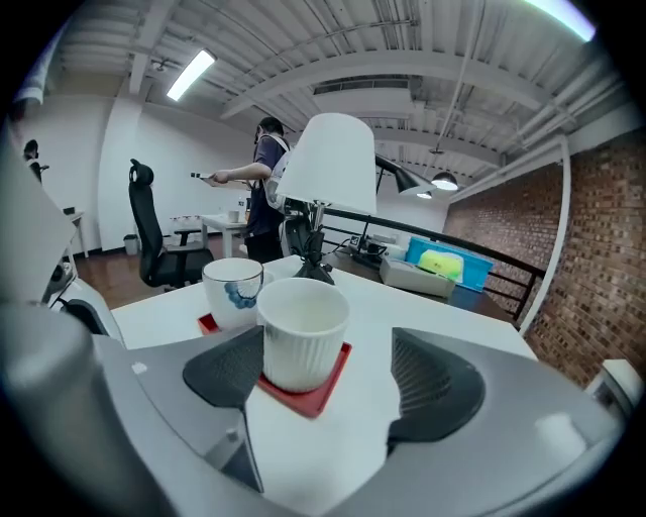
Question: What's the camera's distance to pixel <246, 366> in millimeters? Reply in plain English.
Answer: It's 68 millimetres away.

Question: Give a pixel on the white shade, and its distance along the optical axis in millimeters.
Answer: <327, 166>, 227 millimetres

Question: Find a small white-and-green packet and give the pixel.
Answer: I'd need a view that shows the small white-and-green packet, and this one doesn't.

